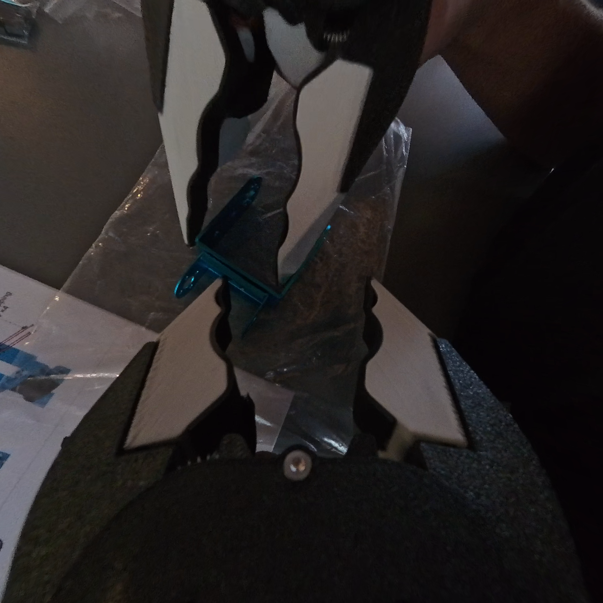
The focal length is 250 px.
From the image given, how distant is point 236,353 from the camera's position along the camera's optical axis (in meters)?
0.148

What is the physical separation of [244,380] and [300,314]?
0.052 meters

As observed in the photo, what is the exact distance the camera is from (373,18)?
0.080 meters

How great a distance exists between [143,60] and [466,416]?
0.286m

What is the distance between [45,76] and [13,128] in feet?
0.147

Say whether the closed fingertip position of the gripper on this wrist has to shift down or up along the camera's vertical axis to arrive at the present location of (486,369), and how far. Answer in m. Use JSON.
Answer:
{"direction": "down", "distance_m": 0.059}

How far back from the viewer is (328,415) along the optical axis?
5.95 inches

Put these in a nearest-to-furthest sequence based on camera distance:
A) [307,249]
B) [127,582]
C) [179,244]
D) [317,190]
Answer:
[127,582]
[317,190]
[307,249]
[179,244]

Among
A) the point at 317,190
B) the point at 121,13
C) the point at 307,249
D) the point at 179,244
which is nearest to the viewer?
the point at 317,190

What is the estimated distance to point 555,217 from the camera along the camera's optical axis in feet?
0.538

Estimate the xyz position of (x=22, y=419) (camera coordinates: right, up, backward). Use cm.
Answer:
(-12.9, -5.5, -11.7)

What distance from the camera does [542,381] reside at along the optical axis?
0.457 feet

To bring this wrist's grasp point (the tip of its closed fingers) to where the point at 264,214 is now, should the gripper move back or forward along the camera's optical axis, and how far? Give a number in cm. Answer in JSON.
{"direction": "forward", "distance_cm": 2.4}

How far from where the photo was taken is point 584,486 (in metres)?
0.118

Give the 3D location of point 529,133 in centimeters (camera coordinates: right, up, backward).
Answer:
(21.1, 15.6, -23.4)

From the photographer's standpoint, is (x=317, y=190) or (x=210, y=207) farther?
(x=210, y=207)

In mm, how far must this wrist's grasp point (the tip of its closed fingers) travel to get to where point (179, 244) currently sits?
78

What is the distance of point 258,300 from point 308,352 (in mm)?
45

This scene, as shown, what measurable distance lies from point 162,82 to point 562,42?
0.274m

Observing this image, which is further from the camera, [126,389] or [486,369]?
[486,369]

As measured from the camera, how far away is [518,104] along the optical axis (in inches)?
8.58

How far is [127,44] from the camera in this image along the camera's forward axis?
0.185 metres

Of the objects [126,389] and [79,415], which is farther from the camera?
[79,415]

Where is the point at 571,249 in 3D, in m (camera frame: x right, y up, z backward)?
(0.154, 0.030, -0.145)

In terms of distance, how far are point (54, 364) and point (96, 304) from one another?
0.034 metres

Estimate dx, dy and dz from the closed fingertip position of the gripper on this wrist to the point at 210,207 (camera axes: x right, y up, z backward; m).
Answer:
(-0.061, 0.048, -0.015)

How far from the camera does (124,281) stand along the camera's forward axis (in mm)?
143
